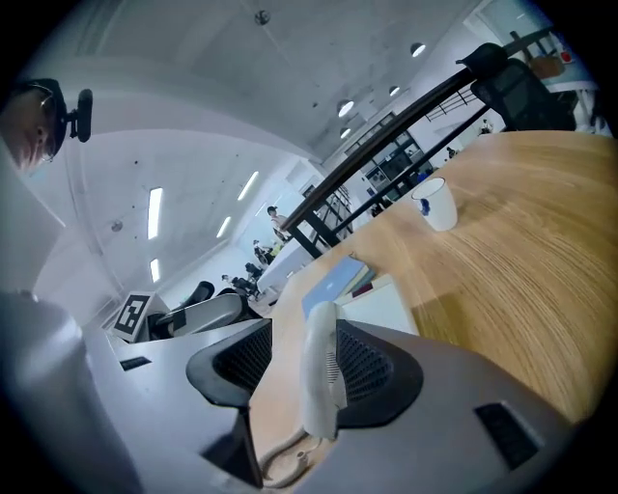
> Depth of the spot at (259, 347) from the viewer (m)? Return JSON.
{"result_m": 0.09}
> For my depth test, please say which of the spot at (380, 233) and the spot at (379, 165) is the farther object. Return JSON.
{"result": "spot at (379, 165)"}
> Find the distance between the spot at (176, 296) and the camera. Measure in m. Return JSON.
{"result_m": 3.79}
> Looking at this photo, what's the depth of the spot at (278, 146) (m)? Return JSON.
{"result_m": 2.36}
> Give me the depth of the spot at (384, 175). Measure in m. Return JSON.
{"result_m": 5.31}
> What's the range from the camera to the spot at (287, 292) (m)? Return JSON.
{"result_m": 0.73}
